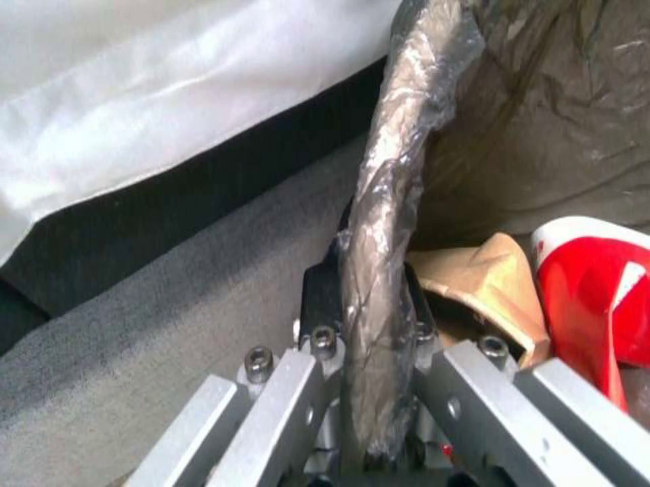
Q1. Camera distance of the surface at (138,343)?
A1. That's 309 mm.

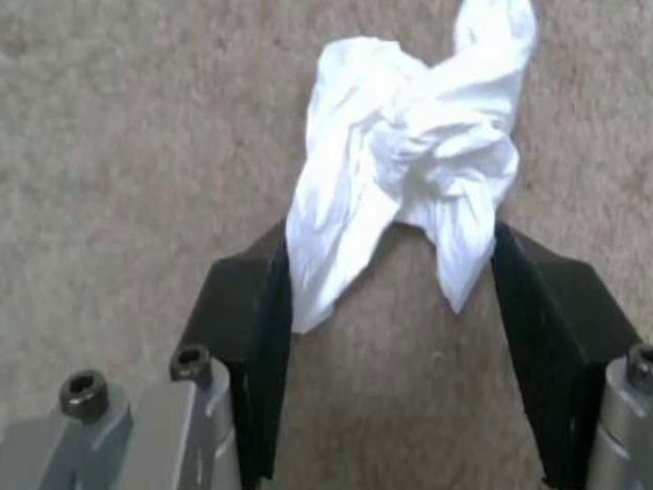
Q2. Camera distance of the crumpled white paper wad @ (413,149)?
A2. That's 127 mm.

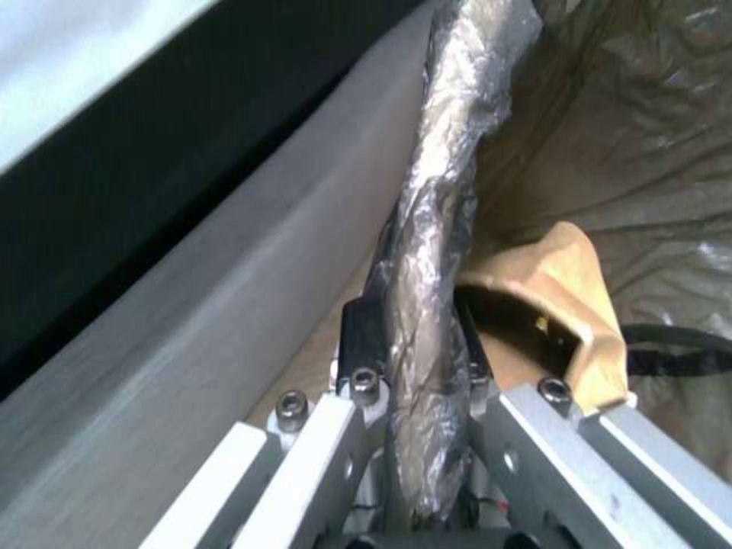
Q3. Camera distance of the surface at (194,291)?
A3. That's 247 mm.

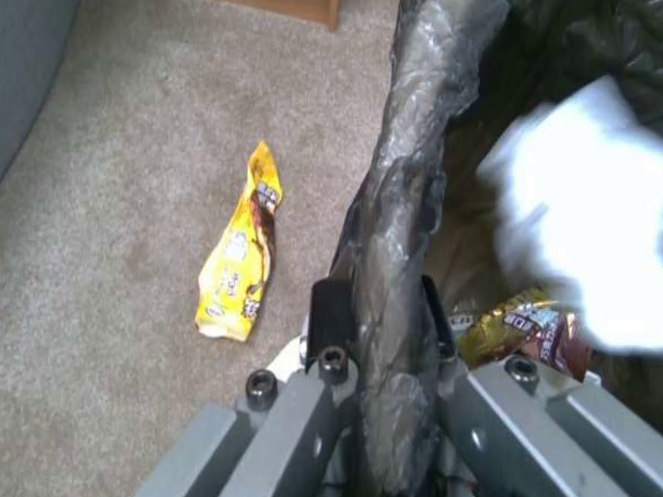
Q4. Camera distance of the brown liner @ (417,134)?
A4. That's 109 mm.

